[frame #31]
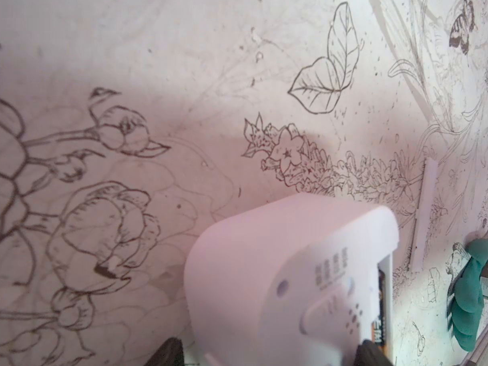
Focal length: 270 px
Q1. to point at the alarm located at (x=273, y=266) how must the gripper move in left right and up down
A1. Right: 0 centimetres; up: 4 centimetres.

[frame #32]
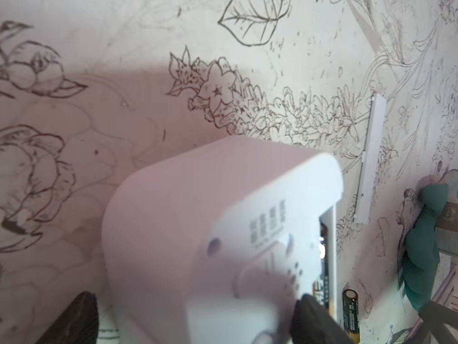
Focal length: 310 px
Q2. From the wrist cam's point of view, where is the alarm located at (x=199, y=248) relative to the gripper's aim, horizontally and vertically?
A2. Right: 0 centimetres; up: 4 centimetres.

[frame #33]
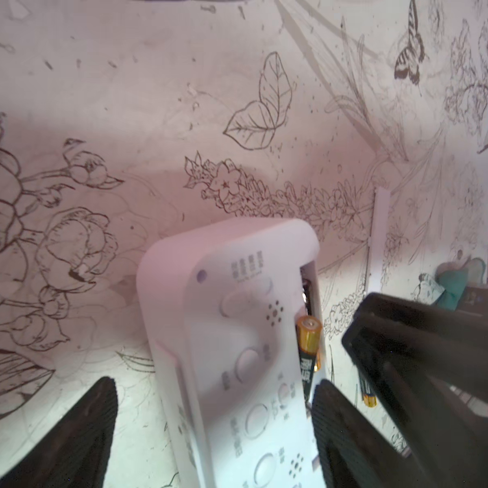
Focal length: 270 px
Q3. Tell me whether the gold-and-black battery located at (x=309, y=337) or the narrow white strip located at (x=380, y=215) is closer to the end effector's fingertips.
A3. The gold-and-black battery.

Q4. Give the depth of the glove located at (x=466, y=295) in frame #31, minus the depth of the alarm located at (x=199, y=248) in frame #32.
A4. 26 centimetres.

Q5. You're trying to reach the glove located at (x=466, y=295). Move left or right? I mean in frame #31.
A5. Right.

